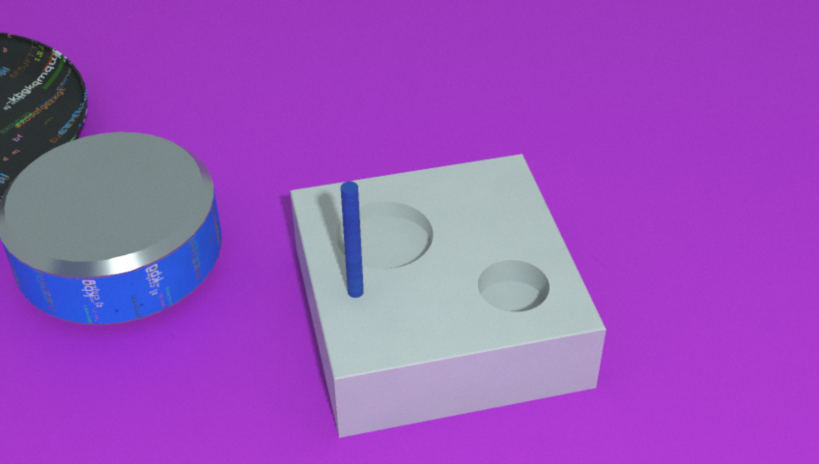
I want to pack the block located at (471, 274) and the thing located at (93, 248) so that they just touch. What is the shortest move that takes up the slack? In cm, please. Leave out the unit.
3
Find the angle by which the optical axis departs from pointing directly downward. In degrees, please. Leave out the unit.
46
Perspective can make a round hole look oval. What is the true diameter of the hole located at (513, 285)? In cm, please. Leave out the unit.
3
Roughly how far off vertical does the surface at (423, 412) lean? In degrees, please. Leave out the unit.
0
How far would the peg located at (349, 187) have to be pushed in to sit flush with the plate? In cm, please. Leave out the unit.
5
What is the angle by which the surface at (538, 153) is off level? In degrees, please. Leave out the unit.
0
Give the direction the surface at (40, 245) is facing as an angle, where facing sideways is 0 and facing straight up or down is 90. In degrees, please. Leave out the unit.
90
